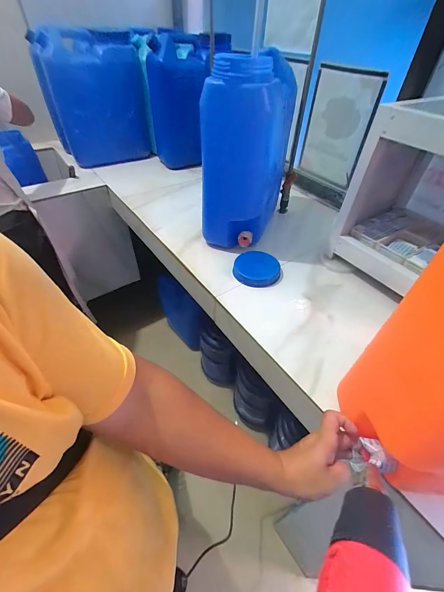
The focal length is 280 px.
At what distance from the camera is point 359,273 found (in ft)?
2.34

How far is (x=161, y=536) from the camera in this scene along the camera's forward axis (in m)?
0.36

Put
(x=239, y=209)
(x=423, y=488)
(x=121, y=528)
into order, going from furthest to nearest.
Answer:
(x=239, y=209) > (x=423, y=488) > (x=121, y=528)

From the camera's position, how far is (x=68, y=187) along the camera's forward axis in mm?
1064

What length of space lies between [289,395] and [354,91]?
0.86 m

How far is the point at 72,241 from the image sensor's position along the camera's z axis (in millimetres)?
1180

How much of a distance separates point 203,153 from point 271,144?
0.15 metres

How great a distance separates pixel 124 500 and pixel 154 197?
97.0cm

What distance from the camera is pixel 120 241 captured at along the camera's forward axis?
3.983 ft

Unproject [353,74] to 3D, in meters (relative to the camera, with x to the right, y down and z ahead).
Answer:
(0.363, -0.610, 0.763)

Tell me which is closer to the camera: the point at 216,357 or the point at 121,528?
the point at 121,528

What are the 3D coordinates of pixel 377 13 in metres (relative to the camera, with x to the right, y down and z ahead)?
(0.369, -0.673, 0.659)

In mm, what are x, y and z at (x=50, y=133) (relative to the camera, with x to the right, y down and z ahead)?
(-802, -760, 1295)

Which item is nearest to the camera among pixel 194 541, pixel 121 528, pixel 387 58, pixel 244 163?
pixel 121 528

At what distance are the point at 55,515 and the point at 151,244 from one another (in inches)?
29.15

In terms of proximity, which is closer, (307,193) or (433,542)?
(433,542)

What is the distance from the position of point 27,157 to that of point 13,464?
1396 mm

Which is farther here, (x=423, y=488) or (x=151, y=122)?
(x=151, y=122)

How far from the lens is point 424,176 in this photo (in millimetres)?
745

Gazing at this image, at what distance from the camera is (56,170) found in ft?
4.55

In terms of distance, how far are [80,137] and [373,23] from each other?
1.12 metres

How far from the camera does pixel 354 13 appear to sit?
0.64 metres

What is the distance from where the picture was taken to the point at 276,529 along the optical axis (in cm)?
102.0
